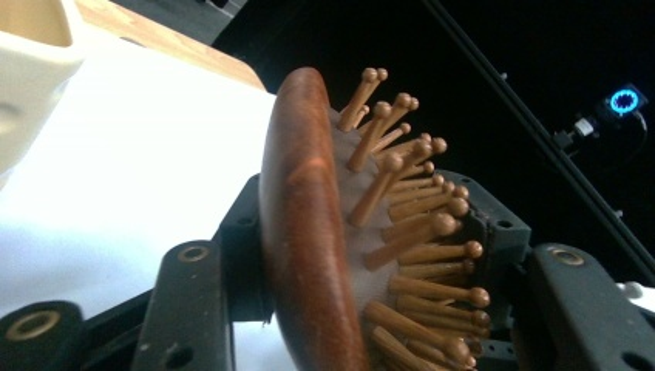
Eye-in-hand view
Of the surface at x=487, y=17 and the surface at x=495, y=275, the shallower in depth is the surface at x=495, y=275.
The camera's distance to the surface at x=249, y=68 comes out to 589 mm.
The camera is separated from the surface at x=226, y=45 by 1401 mm.
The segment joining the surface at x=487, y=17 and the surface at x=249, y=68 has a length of 829 mm.
